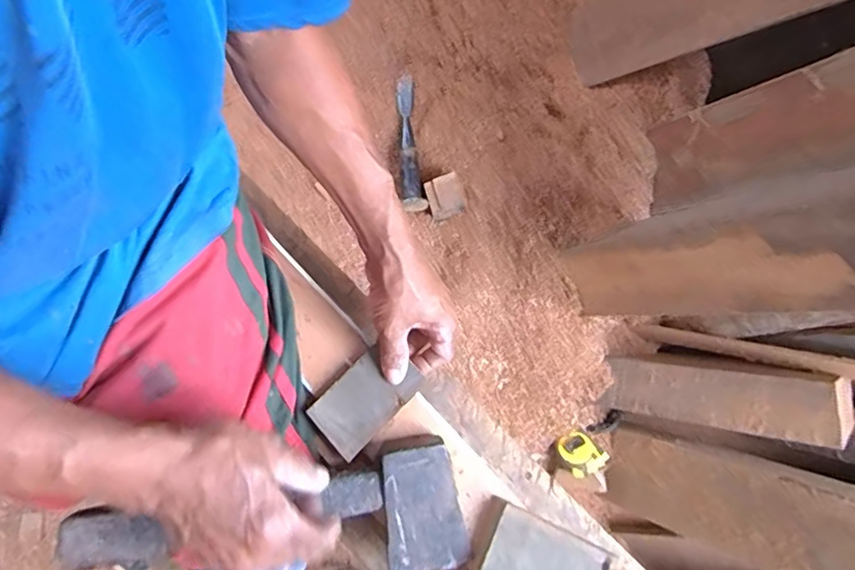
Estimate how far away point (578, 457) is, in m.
0.881
